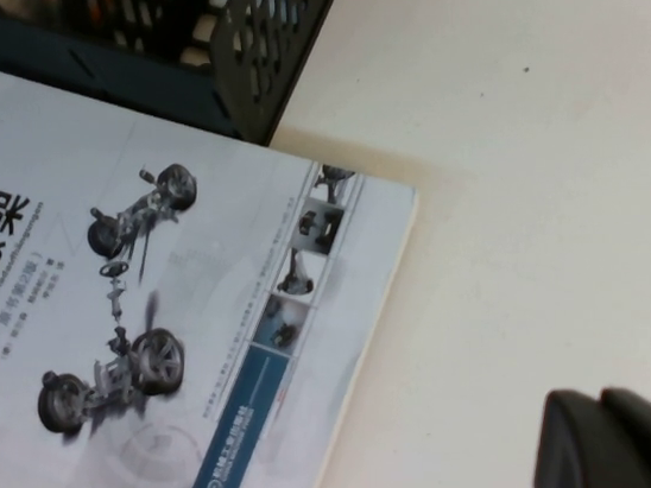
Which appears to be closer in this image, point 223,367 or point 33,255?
point 223,367

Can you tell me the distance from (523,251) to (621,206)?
55 mm

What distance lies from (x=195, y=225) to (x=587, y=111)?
0.220 m

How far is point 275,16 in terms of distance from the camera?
38.0 centimetres

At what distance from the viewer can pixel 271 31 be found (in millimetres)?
380

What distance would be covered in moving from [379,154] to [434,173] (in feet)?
0.107

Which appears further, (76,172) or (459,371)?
(76,172)

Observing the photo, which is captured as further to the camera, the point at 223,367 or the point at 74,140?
the point at 74,140

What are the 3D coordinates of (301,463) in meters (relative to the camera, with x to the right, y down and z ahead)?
(-0.011, 0.101, 0.331)

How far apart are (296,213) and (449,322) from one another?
97 millimetres

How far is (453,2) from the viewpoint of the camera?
1.415 feet

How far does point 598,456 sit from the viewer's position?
0.308ft

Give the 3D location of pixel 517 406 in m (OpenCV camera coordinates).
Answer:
(0.093, 0.079, 0.355)

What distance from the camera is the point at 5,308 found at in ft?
1.282

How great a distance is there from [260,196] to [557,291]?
0.521 ft

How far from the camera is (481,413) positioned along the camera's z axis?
0.356 meters

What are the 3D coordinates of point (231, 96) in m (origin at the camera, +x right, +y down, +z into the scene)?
(-0.047, -0.073, 0.357)

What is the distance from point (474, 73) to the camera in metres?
0.415

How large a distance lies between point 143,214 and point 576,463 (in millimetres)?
324

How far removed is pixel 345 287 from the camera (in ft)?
1.155

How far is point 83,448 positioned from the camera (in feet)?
1.172
